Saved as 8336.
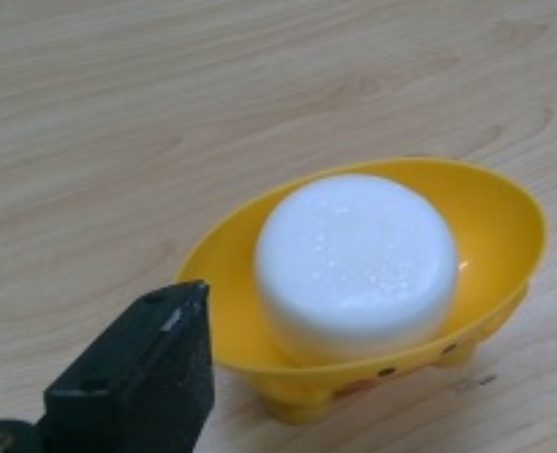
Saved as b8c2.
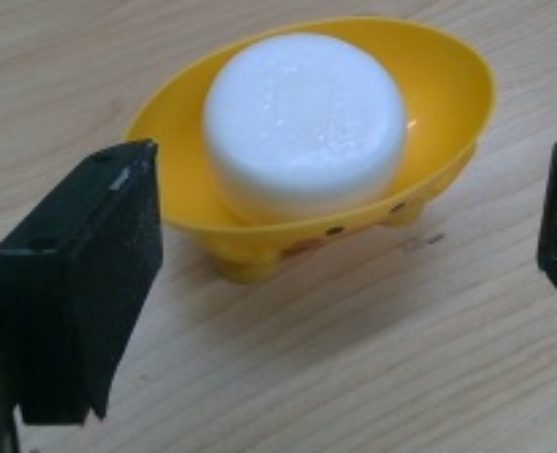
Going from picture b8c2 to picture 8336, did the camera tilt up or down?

up

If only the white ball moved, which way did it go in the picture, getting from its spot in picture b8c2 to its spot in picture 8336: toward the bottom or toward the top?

toward the bottom

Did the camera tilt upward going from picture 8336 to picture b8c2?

no

